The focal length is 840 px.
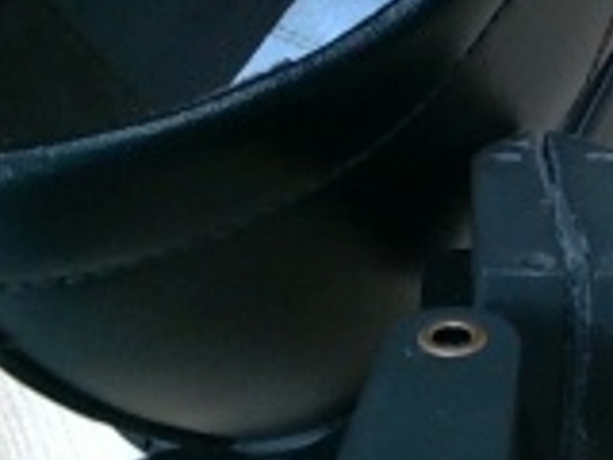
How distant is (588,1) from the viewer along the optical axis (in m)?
0.10

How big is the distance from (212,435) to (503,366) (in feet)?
0.20

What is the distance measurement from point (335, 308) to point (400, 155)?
20 millimetres

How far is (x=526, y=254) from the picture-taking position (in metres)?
0.08

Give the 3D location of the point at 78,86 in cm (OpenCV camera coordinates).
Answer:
(-3.8, -2.5, 15.1)

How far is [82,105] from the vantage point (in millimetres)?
150

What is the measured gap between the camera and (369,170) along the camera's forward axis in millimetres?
86

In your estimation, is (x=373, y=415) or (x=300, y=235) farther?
(x=300, y=235)

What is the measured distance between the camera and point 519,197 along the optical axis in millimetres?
87

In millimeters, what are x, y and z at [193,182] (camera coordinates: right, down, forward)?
(-9, -4, 75)

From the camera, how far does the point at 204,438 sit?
0.12 meters

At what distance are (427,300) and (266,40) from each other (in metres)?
0.12

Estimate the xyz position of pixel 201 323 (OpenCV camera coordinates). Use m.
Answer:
(-0.010, 0.010, 0.091)

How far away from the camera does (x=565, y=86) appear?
11.4 centimetres

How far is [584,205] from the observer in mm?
83

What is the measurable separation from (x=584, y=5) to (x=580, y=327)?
5.0cm

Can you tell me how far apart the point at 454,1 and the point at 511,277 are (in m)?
0.03

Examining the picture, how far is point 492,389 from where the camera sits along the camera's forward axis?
0.06 meters

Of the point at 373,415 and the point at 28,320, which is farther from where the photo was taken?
the point at 28,320

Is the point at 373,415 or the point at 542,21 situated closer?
the point at 373,415

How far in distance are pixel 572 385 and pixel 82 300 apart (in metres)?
0.05
